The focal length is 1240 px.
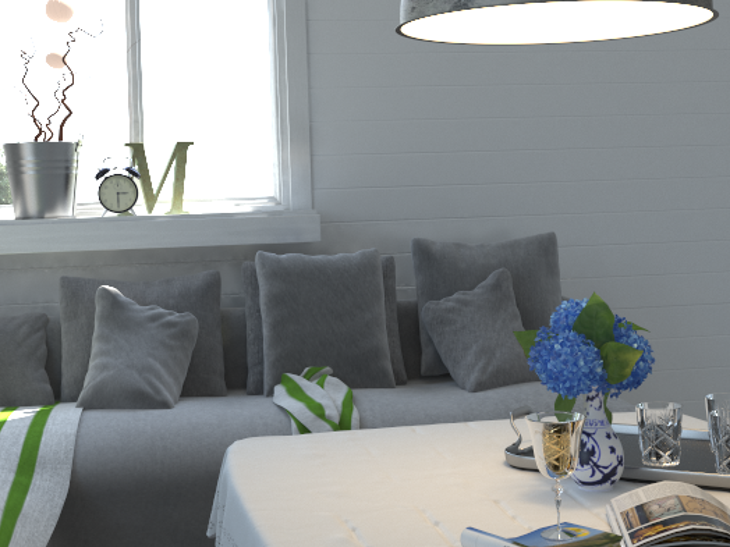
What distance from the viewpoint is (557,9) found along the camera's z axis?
257 cm

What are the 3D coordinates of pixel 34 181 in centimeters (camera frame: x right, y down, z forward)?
(-132, -37, 498)

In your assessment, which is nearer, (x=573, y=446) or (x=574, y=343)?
(x=573, y=446)

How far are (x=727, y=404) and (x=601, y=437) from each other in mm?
367

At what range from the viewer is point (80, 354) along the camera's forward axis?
4.78 meters

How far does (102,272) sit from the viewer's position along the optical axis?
17.4ft

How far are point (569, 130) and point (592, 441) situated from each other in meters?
3.44

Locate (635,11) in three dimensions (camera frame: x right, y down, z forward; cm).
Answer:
(56, -54, 249)

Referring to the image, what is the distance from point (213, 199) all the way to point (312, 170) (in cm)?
45

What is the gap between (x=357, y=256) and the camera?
4917 mm

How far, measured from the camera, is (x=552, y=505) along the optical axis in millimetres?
2237

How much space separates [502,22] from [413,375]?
106 inches

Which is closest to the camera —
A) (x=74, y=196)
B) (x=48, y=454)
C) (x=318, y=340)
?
(x=48, y=454)

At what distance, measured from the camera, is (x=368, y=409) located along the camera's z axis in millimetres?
4357

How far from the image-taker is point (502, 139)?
553 centimetres

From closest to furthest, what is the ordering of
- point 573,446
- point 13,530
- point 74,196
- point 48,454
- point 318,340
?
1. point 573,446
2. point 13,530
3. point 48,454
4. point 318,340
5. point 74,196

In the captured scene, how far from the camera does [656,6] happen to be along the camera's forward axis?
2451 mm

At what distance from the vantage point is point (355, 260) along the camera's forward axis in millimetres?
4902

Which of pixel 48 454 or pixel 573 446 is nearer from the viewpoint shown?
pixel 573 446

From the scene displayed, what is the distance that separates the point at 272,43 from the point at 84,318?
1472 mm

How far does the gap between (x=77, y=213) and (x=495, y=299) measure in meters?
1.81

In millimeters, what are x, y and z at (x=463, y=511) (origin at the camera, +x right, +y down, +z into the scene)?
(176, 424, 2226)

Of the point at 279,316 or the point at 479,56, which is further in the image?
the point at 479,56
